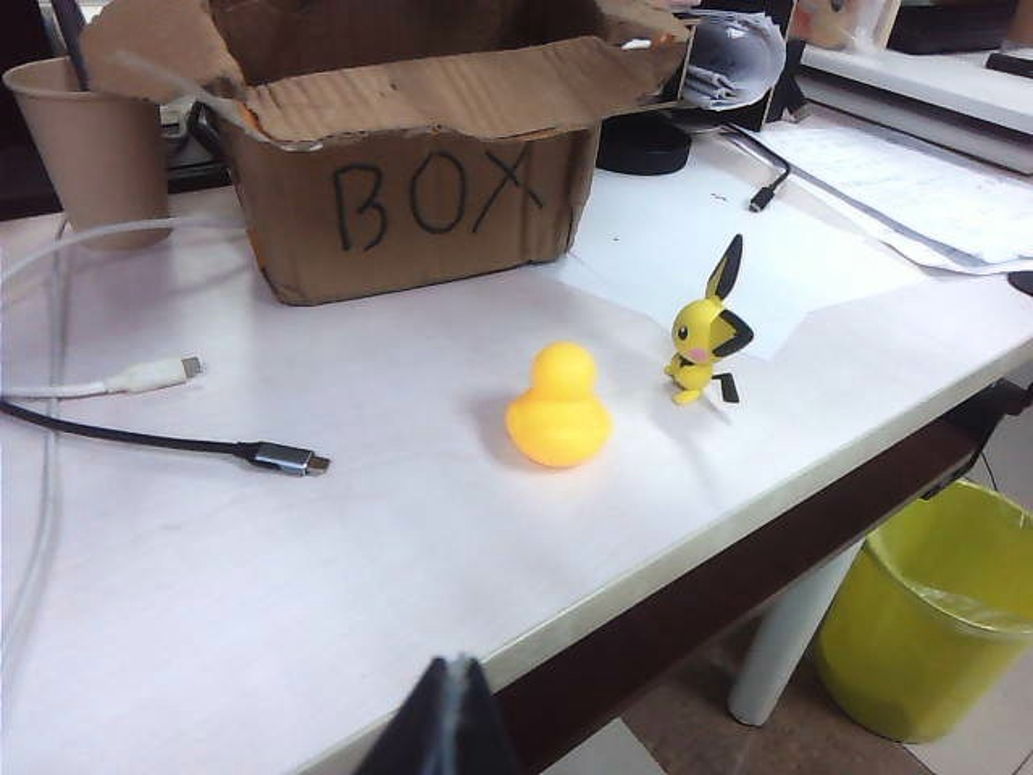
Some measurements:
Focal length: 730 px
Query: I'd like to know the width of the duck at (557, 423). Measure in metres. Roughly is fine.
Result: ~0.04 m.
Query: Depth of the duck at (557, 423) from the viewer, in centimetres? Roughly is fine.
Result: ~30 cm.
